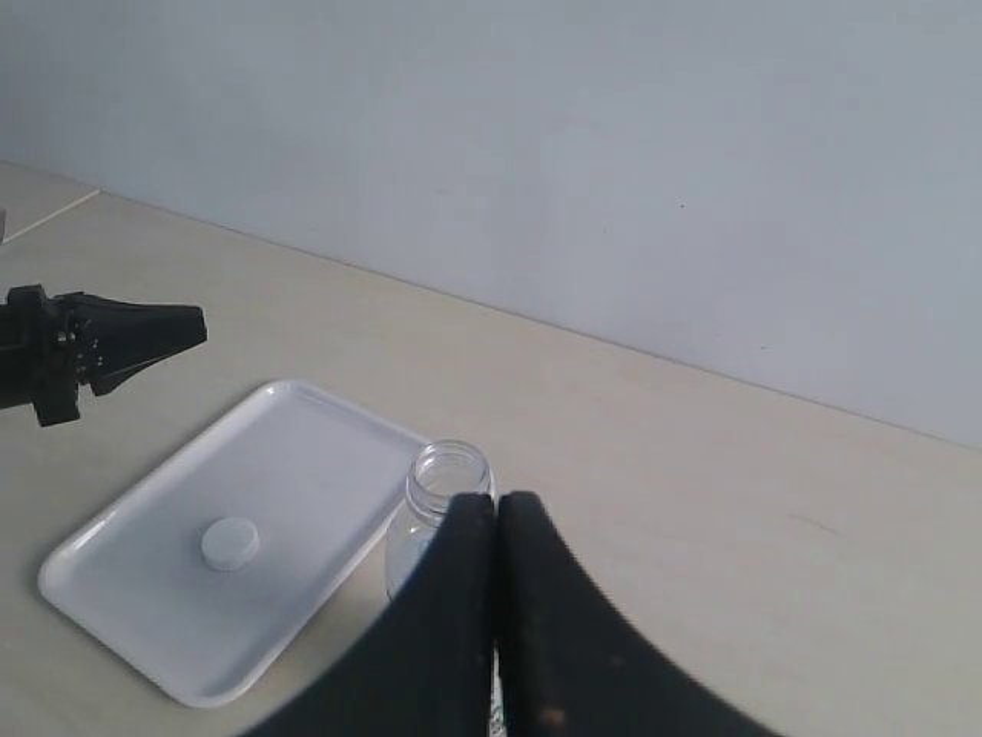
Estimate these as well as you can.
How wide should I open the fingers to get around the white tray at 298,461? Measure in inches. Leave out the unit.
10.1

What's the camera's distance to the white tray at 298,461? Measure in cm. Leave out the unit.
63.4

